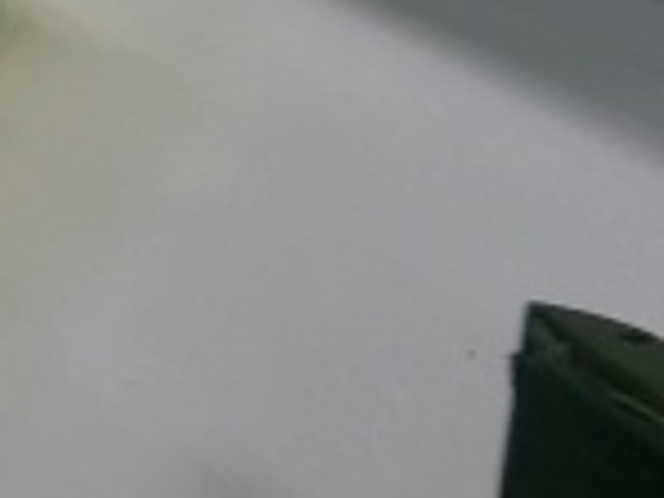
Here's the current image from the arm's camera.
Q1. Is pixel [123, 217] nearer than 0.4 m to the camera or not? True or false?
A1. True.

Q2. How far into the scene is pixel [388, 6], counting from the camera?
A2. 0.213 m.

